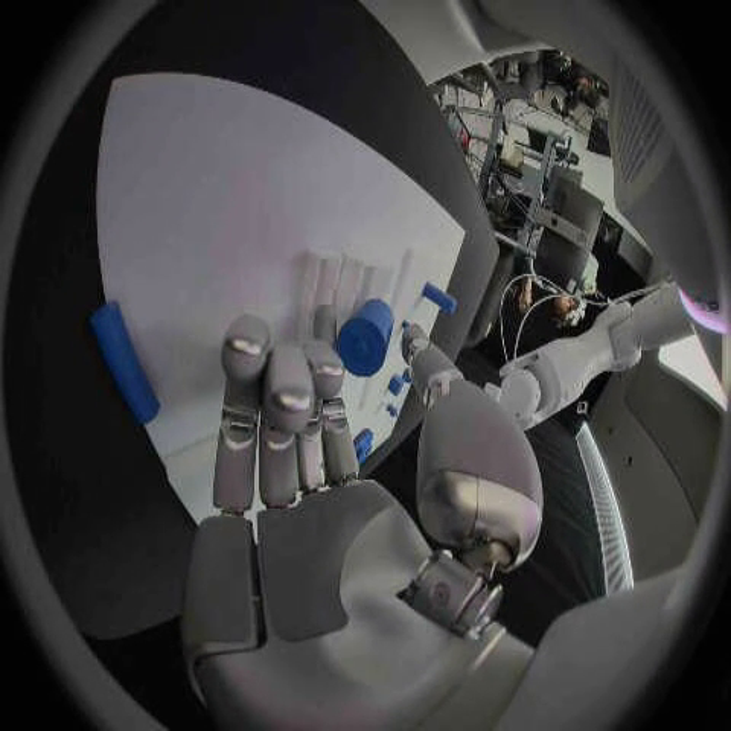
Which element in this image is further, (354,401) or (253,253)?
(354,401)

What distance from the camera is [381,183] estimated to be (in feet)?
0.436

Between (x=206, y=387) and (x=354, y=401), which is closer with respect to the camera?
(x=206, y=387)

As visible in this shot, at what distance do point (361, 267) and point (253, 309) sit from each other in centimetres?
8.7

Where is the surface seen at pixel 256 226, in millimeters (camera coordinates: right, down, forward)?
(-55, -59, 91)

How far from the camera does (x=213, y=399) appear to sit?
11.5 centimetres

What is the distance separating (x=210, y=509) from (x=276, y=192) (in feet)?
0.702

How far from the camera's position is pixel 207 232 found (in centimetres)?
7.5

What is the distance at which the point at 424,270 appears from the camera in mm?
233

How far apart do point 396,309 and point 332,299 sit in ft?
0.317

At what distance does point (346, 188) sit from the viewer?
11.7 cm

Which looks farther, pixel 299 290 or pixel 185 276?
pixel 299 290

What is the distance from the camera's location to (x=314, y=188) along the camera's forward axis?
10.3cm

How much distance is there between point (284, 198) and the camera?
0.310ft

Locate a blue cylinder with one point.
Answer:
[366, 337]

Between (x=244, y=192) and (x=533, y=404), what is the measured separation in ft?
1.385

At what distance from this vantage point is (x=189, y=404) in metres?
0.102

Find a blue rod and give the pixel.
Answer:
(122,361)

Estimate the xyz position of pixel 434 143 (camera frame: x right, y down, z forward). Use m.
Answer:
(0.073, -0.173, 0.148)
